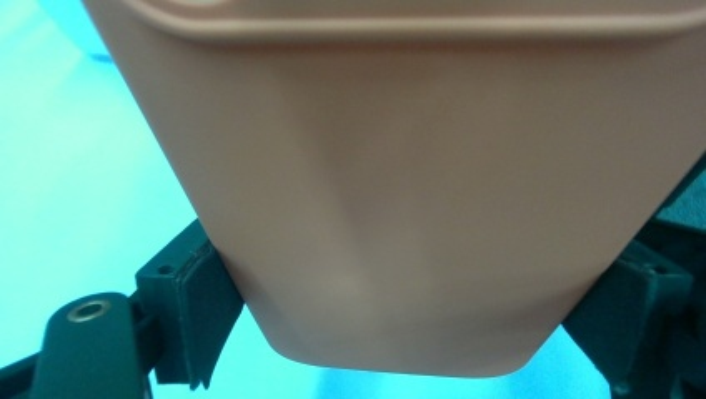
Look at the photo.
**Relative to the camera, is the case near column 400, row 182 farther off than the spot at pixel column 44, row 210? Return a boolean.**
False

**I'd like the distance from the camera to the spot at pixel column 255, row 378. Reply in plain English.**
It's roughly 6.3 inches from the lens.

**Given 18 inches, is the spot at pixel column 27, row 22 nearer the camera than that? Return a boolean.**
True

**I'm trying to tell which is farther from the camera, the spot at pixel column 165, row 49 or the spot at pixel column 463, row 278. Reply in plain English.**
the spot at pixel column 463, row 278

